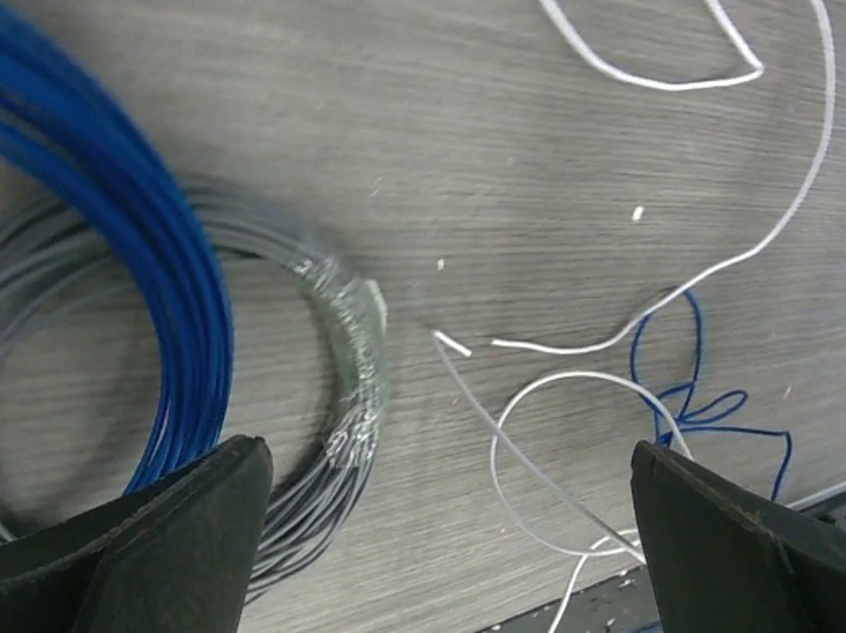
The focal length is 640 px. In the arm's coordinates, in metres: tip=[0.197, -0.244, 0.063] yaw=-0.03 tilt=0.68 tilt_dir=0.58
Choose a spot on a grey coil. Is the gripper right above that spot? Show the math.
Grey coil: pixel (10, 289)
Going straight down, the gripper lands at: (373, 383)
Error right in the image ≈ -0.073 m
Error up in the image ≈ 0.044 m
Image right, in the arm's axes = (cos(yaw), sin(yaw)) = (cos(-0.03), sin(-0.03)) = (1.000, -0.030)
Image up, in the arm's axes = (-sin(yaw), cos(yaw)) = (0.030, 1.000)
Move = error right × image right + error up × image up = -0.073 × (1.000, -0.030) + 0.044 × (0.030, 1.000) = (-0.072, 0.046) m
New position = tip + move = (0.197, -0.244) + (-0.072, 0.046) = (0.125, -0.198) m
Length of the move = √((-0.072)² + 0.046²) = 0.085 m
Lined up (within 0.02 m)? 0.085 ≥ 0.02, so no
